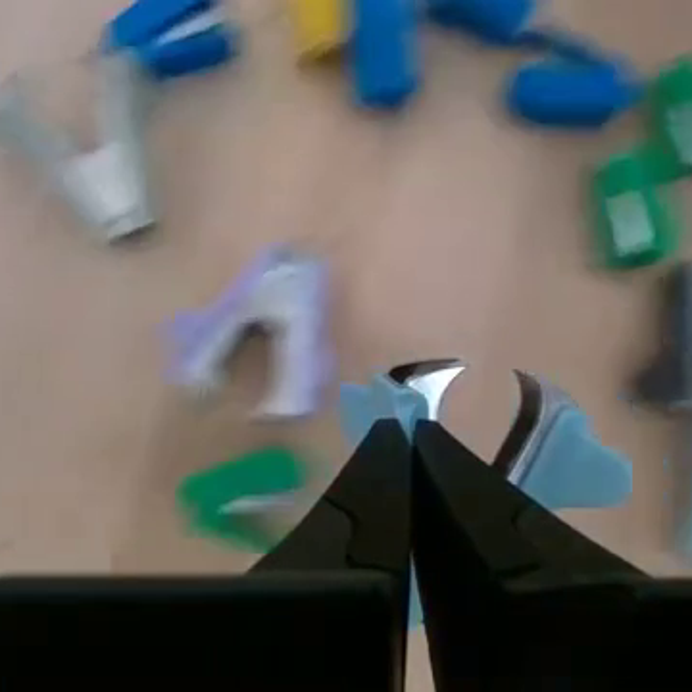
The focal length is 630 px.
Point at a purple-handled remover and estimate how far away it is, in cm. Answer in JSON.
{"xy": [271, 300], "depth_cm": 19.4}
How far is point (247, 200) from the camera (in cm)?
20.7
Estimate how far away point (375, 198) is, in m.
0.211
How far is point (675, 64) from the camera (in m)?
0.205
